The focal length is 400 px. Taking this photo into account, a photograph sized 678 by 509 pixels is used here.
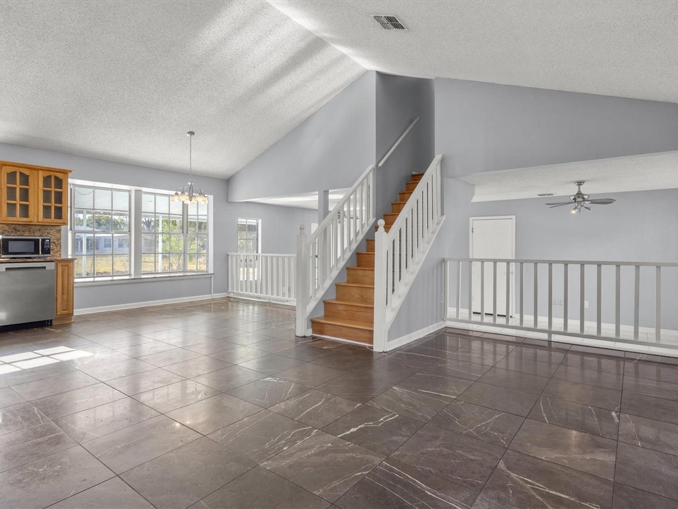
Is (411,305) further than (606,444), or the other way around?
(411,305)

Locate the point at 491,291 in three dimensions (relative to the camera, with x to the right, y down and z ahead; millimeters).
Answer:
(2924, 721, 7719)

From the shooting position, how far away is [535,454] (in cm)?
210

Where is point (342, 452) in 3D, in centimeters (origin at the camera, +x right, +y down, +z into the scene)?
(2, 104, 211)

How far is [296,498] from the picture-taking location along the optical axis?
1.72 m

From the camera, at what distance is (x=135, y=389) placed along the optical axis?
3062 mm

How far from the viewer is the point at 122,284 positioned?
6.91 m

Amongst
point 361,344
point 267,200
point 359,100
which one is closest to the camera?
point 361,344

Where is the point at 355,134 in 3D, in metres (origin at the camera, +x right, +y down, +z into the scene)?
(0.25, -1.84, 6.19)

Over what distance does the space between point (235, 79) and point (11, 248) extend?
371 centimetres

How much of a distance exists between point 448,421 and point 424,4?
2.92m

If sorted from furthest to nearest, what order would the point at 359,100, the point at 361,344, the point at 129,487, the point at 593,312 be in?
the point at 593,312
the point at 359,100
the point at 361,344
the point at 129,487

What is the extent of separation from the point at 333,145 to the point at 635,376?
16.1ft

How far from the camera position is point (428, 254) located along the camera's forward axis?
4880mm

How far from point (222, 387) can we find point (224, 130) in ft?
15.2

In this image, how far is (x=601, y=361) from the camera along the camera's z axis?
3.86 metres

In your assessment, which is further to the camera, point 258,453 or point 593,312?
point 593,312

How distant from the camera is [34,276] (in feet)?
17.6

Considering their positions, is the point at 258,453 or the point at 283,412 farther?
the point at 283,412

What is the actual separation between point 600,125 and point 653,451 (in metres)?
3.29

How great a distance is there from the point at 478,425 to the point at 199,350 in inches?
115

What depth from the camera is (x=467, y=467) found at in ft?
6.48

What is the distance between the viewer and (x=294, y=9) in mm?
4209
